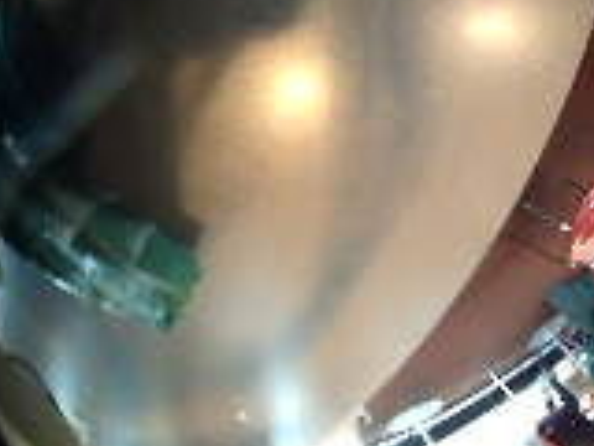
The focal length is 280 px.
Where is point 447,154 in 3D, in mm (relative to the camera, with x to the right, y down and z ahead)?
(46, -23, 79)

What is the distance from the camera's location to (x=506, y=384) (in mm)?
2290

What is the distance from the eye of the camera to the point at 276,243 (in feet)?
0.30

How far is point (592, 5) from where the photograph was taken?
1.72 inches

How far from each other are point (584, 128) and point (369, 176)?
4.986ft

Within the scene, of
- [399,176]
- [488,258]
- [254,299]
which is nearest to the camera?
[399,176]

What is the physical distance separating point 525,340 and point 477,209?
2987mm

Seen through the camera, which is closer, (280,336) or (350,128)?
(350,128)

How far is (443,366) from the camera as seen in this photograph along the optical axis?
178.6cm

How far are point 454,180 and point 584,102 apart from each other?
1421mm

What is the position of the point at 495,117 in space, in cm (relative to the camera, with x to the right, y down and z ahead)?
(6.2, -3.7, 7.2)

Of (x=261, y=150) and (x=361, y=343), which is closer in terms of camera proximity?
(x=261, y=150)

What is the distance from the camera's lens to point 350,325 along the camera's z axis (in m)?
0.12

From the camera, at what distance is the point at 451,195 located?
0.09m

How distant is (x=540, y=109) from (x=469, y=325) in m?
1.93

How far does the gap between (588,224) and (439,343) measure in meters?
1.27

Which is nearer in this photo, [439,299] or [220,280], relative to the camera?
[220,280]

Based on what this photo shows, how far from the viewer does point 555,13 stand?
49mm

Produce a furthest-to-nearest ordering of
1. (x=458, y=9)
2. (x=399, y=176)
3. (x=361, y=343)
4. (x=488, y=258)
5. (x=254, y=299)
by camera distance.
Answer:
1. (x=488, y=258)
2. (x=361, y=343)
3. (x=254, y=299)
4. (x=399, y=176)
5. (x=458, y=9)

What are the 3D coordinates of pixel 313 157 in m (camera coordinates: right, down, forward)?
(0.004, -0.017, 0.078)

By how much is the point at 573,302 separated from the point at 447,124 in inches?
93.64

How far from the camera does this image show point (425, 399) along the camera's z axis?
2104mm

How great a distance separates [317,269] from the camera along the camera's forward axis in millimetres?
99
